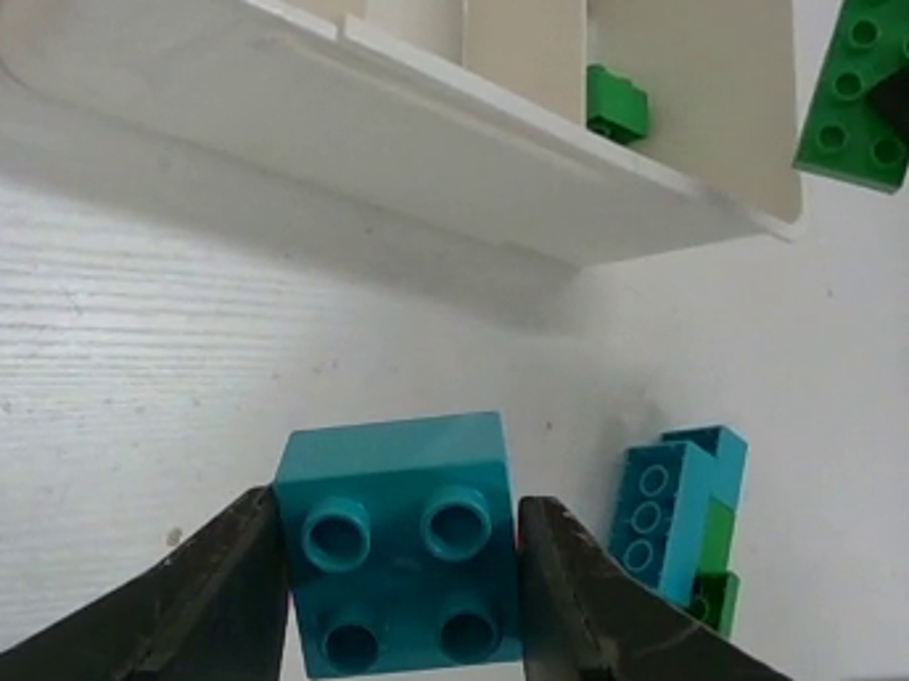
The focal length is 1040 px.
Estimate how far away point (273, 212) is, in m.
0.33
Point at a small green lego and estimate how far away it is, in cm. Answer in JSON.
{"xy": [617, 109], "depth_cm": 40.0}
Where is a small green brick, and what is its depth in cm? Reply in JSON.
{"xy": [722, 521], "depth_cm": 41.9}
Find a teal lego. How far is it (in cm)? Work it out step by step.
Pixel: (392, 508)
Edges: (387, 424), (410, 669)
Span in pixels = √((410 − 387)² + (669 − 424)²) = 246 px
Physical span ≈ 3.5 cm
Distance = focal length × physical span ÷ span in pixels = 1040 × 3.5 ÷ 246 = 14.8 cm
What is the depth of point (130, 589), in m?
0.10
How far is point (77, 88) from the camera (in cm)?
28.1
